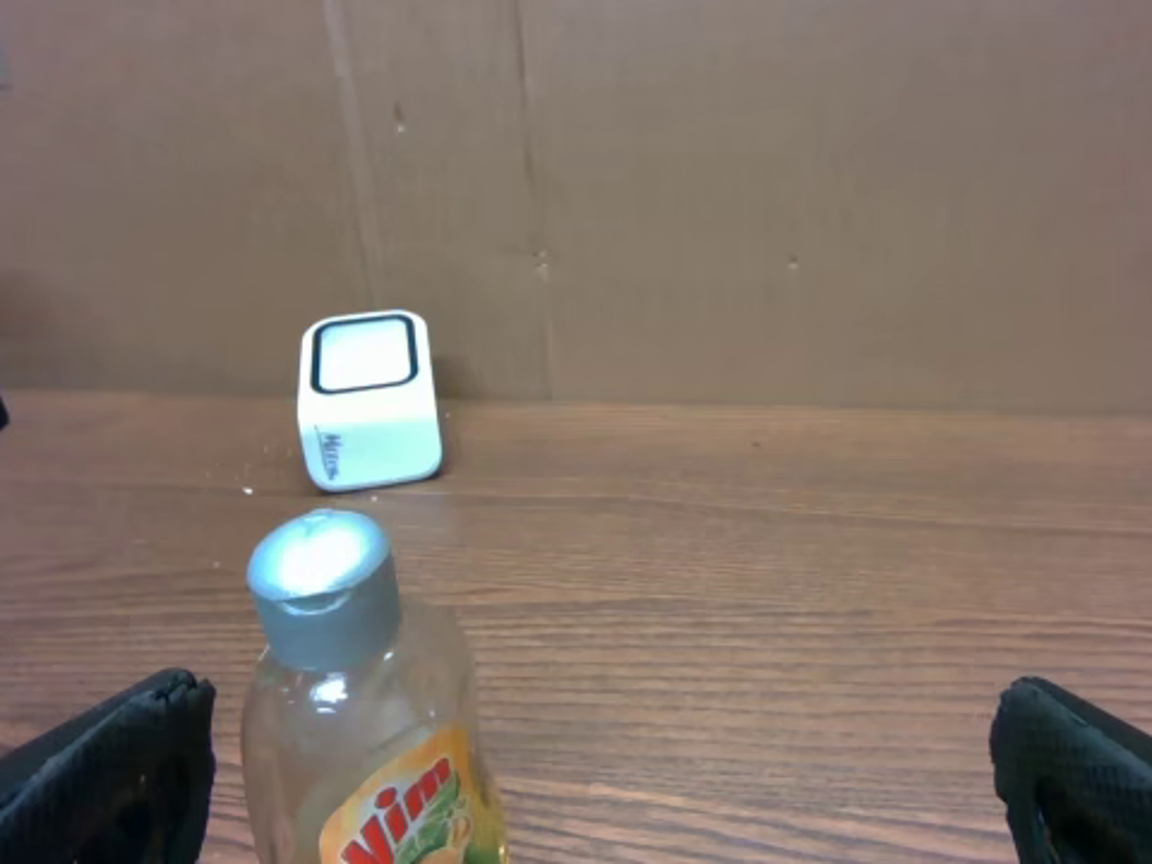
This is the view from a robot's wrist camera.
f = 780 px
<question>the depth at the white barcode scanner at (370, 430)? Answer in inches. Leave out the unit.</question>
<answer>20.1</answer>
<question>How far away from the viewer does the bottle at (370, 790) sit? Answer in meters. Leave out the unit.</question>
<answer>0.179</answer>
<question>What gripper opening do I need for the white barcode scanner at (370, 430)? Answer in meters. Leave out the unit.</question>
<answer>0.086</answer>
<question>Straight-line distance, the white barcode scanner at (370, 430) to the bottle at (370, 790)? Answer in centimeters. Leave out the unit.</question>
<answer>35.8</answer>
